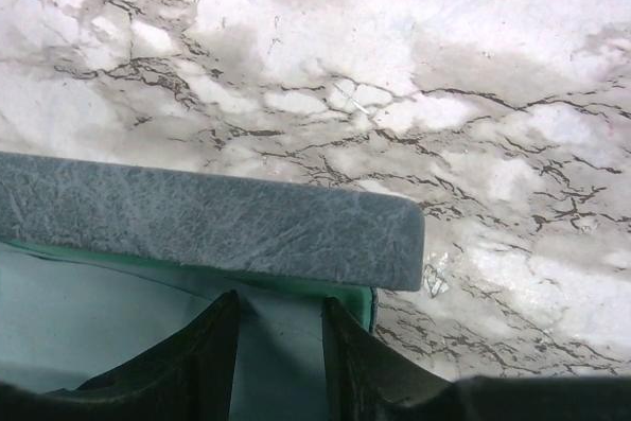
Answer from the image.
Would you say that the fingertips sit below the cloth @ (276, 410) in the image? no
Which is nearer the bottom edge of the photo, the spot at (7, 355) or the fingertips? the spot at (7, 355)
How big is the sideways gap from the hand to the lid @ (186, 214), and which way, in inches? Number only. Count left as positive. 0.5
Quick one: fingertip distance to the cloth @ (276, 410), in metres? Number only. 0.036
